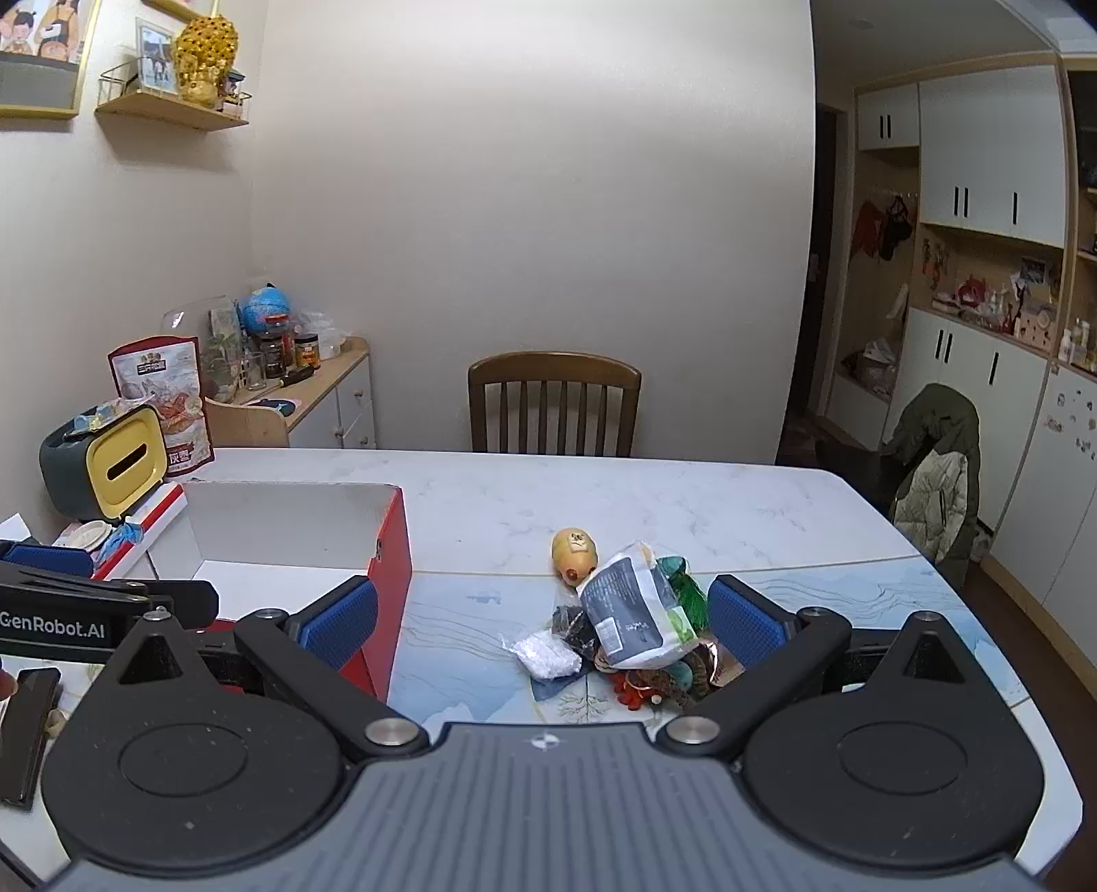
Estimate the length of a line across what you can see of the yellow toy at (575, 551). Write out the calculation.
True span ≈ 5.4 cm
Endpoints: (554, 572), (590, 537)
Span in pixels = √((590 − 554)² + (572 − 537)²) = 50 px
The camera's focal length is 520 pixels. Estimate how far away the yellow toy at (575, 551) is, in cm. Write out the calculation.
Distance from the camera = focal length × true span / span in pixels = 520 × 5.4 / 50 = 56.2 cm
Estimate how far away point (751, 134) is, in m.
1.144
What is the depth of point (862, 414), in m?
2.603
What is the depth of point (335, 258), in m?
1.249
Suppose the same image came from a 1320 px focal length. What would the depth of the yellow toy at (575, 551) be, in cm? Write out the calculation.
Distance from the camera = focal length × true span / span in pixels = 1320 × 5.4 / 50 = 142.6 cm
